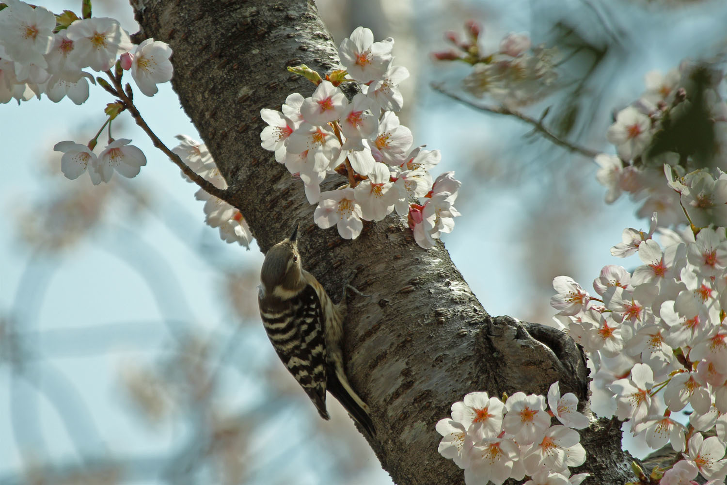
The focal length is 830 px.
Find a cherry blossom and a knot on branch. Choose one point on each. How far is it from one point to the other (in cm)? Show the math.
Cherry blossom: at (97, 42), depth ≈ 48.2 cm
Knot on branch: at (530, 358), depth ≈ 49.9 cm
Gap across the image ≈ 31.7 cm
Depth gap = 49.9 - 48.2 = 1.7 cm
Straight-line distance = √(gap across the image² + depth gap²) = √(31.7² + 1.7²) = 31.7 cm
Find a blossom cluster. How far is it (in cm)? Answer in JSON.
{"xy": [360, 147], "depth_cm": 47.1}
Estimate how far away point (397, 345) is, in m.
0.52
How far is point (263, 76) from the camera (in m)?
0.59
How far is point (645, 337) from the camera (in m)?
0.46
